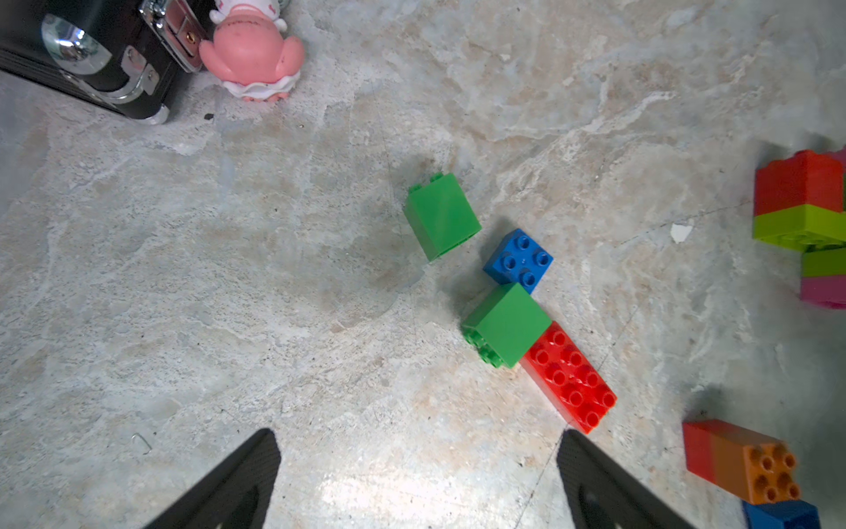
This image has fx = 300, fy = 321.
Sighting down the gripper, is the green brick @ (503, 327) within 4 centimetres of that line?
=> no
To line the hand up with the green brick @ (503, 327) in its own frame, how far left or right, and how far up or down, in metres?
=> It's 0.052 metres right and 0.022 metres down.
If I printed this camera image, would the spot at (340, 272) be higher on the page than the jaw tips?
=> Yes.
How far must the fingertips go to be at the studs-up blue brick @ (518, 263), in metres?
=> I estimate 0.132 metres.
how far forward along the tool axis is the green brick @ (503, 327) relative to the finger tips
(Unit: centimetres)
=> It's 8.2 centimetres.
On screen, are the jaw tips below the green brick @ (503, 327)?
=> Yes.
